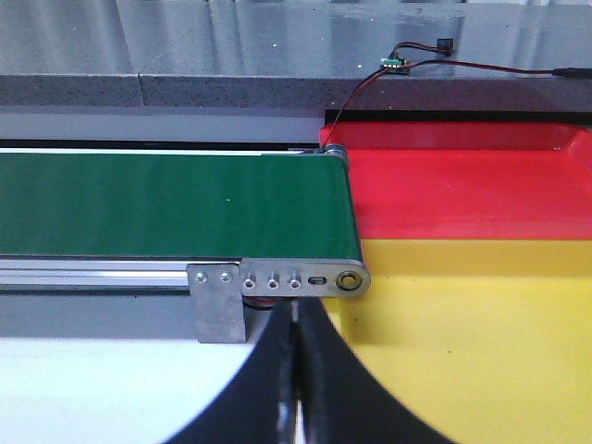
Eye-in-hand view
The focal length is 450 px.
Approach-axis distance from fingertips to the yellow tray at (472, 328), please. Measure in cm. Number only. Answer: 17.8
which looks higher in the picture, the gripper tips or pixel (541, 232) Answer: pixel (541, 232)
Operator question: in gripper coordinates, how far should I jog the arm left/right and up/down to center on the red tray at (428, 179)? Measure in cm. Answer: right: 14.7 / down: 7.6
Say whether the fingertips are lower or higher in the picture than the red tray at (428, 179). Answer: lower
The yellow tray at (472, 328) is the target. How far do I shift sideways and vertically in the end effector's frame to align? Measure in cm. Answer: right: 12.3 / down: 12.1
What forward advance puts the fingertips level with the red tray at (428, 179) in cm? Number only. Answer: 39.7
